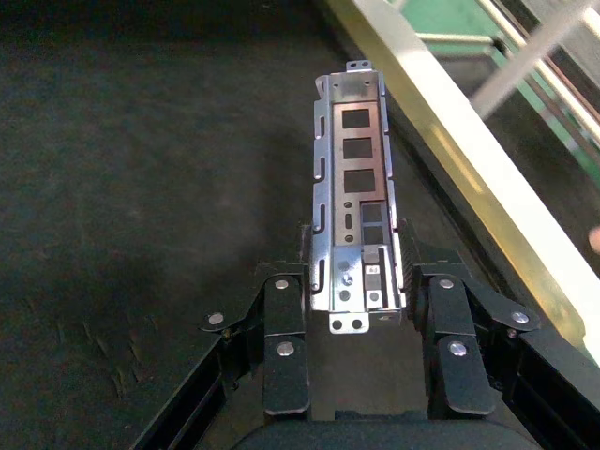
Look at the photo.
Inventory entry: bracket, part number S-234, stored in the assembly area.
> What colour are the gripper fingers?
The gripper fingers are black.
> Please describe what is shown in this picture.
A black two-fingered gripper is positioned around a long, narrow metal part with several cut-outs, above a dark surface bordered by a pale rail.
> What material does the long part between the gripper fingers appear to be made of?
Sheet metal, apparently
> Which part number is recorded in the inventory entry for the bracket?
The recorded part number is S-234.
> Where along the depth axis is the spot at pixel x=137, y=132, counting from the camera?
0.253 m from the camera.
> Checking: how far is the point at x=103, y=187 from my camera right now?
I'd estimate 0.227 m.
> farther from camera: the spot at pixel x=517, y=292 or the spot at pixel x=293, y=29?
The spot at pixel x=293, y=29 lies farther out.
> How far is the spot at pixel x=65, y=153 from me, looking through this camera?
0.228 m.
